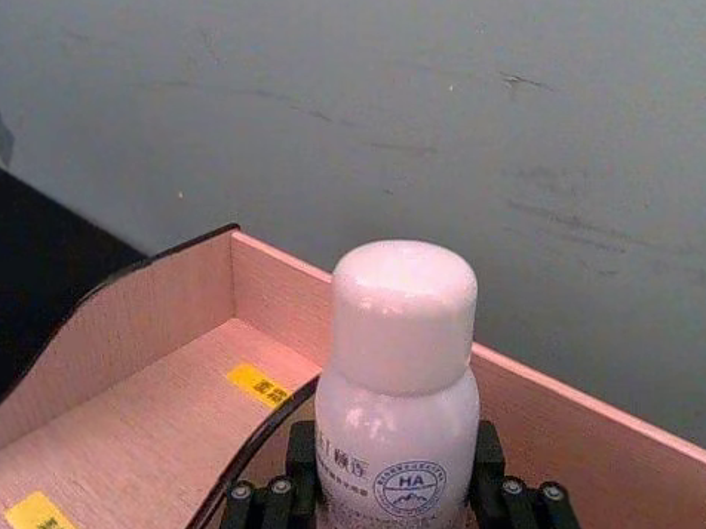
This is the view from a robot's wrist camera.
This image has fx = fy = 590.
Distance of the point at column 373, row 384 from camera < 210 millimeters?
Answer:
Yes
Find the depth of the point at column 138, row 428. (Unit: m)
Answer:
0.259 meters.
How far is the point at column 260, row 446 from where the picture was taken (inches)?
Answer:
I'd say 7.8 inches.
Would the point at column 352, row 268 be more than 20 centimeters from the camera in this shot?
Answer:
No
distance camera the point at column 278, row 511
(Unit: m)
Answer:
About 0.132 meters.
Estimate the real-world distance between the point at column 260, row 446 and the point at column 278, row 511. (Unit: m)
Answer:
It's about 0.068 meters.
